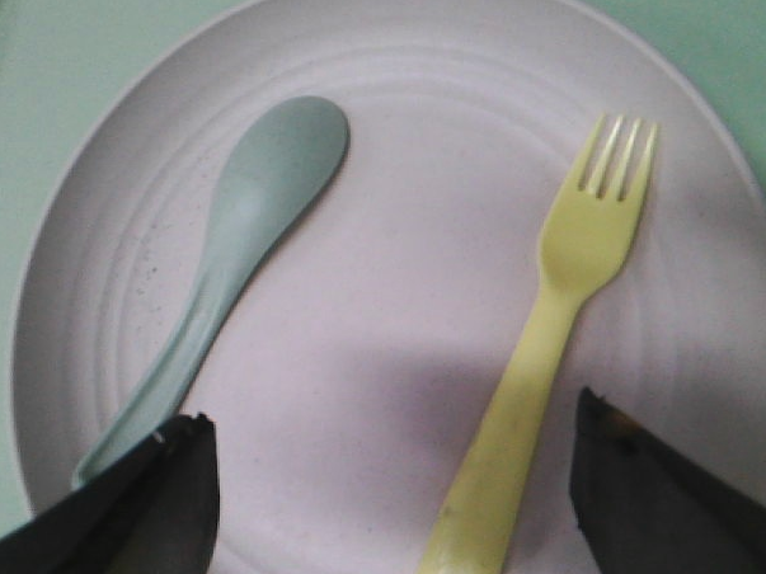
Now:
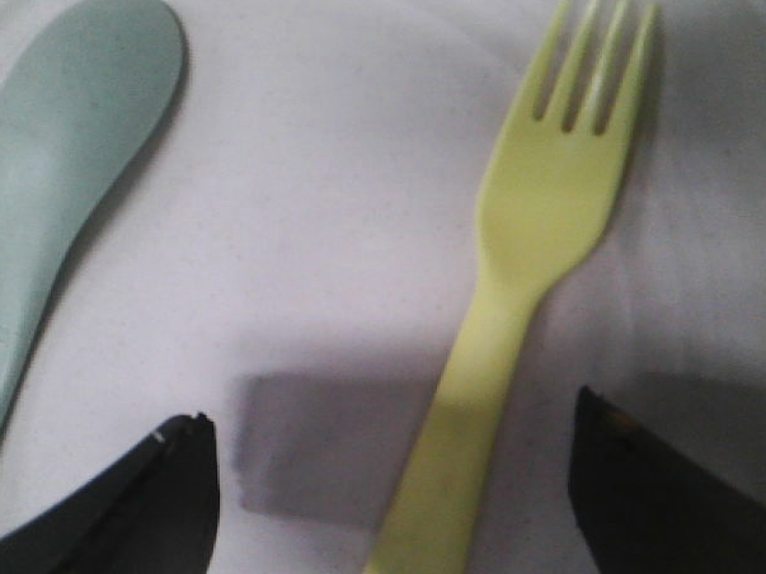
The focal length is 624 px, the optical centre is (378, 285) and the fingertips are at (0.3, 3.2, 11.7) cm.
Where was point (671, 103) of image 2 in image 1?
[668, 186]
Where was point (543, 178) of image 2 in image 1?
[583, 227]
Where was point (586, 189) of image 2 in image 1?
[611, 236]
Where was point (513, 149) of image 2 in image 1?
[564, 207]
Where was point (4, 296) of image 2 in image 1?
[211, 286]
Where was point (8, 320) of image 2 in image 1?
[211, 302]
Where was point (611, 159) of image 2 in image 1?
[628, 217]
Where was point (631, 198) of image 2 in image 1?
[642, 245]
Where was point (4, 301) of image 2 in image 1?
[211, 289]
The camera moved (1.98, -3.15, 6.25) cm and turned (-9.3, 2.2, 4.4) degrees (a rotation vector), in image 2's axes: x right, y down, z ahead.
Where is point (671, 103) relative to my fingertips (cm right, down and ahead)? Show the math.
Match in image 1: (668, 186)
Lens distortion: small
Without the rotation = (668, 186) rotated by (9.3, -2.2, -4.4) degrees = (638, 59)
Shift in y = 59 - 103 = -44 px
Pixels from centre = 59 - 285 = -226 px
Depth = (focal length × move down - pixels from centre × move ahead) / shift = (624 × (-3.15) - (-226) × 6.25) / (-44) = (-1965.6 - (-1412.5)) / (-44) = -553.1 / (-44) = 12.6 cm
Right of the camera = (x - centre x) × depth / focal length = (671 - 378) × 12.6 / 624 = 5.9 cm
Down from the camera = (y - centre y) × depth / focal length = (103 - 285) × 12.6 / 624 = -3.7 cm
Offset = (right, down, depth) - fingertips = (5.9, -3.7, 12.6) - (0.3, 3.2, 11.7) = (5.6, -6.9, 0.9) cm
Between the fingers? no
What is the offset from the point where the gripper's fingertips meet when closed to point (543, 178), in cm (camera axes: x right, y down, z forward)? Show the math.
Match in image 1: (583, 227)
Lens distortion: small
Without the rotation = (583, 227) rotated by (9.3, -2.2, -4.4) degrees = (554, 109)
Shift in y = 109 - 178 = -69 px
Pixels from centre = 109 - 285 = -176 px
Depth = (focal length × move down - pixels from centre × move ahead) / shift = (624 × (-3.15) - (-176) × 6.25) / (-69) = (-1965.6 - (-1100)) / (-69) = -865.6 / (-69) = 12.5 cm
Right of the camera = (x - centre x) × depth / focal length = (543 - 378) × 12.5 / 624 = 3.3 cm
Down from the camera = (y - centre y) × depth / focal length = (178 - 285) × 12.5 / 624 = -2.1 cm
Offset = (right, down, depth) - fingertips = (3.3, -2.1, 12.5) - (0.3, 3.2, 11.7) = (3.0, -5.3, 0.8) cm
Between the fingers? no
